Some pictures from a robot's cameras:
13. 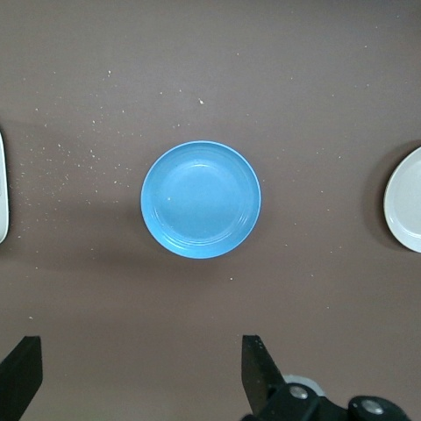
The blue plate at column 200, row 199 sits 57.9 centimetres from the camera.
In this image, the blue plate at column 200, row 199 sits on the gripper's right.
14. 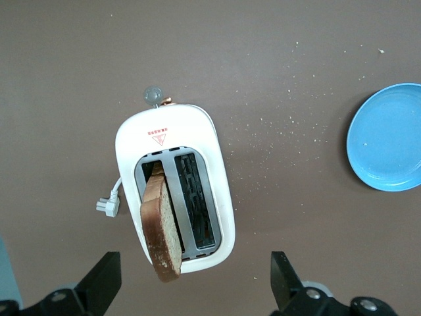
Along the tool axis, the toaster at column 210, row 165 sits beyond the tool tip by 15.4 centimetres.
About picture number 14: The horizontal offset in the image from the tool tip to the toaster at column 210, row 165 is 0.8 centimetres right.
